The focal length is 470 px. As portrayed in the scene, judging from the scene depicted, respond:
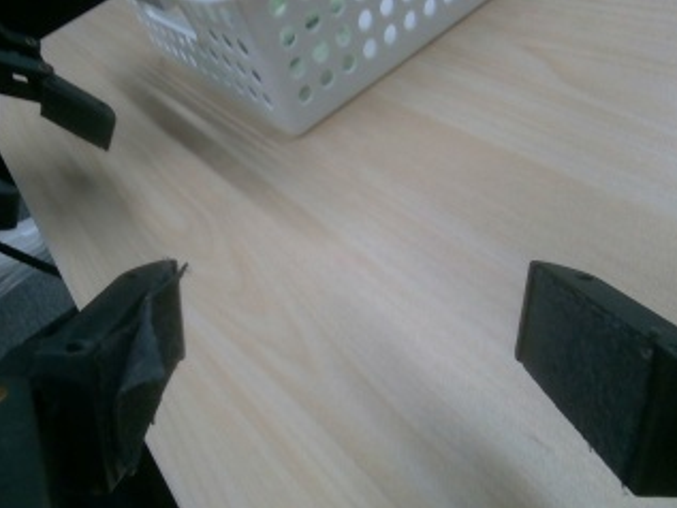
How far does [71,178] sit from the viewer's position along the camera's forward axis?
0.936 feet

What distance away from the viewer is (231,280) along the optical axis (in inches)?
7.94

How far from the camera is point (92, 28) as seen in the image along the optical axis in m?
0.44

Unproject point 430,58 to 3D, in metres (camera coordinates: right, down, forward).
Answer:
(0.051, -0.110, 0.265)

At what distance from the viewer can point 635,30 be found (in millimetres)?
237

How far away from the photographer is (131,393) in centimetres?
6.9

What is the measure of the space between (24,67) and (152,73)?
0.430 ft

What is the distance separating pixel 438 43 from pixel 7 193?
234 mm

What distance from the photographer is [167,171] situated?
0.26m

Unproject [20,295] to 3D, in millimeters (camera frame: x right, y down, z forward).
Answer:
(-852, 112, 1180)

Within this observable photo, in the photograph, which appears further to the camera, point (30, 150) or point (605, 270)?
point (30, 150)

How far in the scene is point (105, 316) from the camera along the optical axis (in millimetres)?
70

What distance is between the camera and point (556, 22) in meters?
0.26

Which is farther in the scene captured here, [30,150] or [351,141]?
[30,150]

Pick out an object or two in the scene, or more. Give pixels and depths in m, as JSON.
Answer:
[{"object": "white basket", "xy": [304, 52], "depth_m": 0.218}, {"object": "wooden table", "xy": [411, 212], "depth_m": 0.201}]

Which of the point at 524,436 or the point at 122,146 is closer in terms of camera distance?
the point at 524,436

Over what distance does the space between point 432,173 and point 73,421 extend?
0.588 feet

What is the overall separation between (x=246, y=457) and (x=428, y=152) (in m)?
0.15
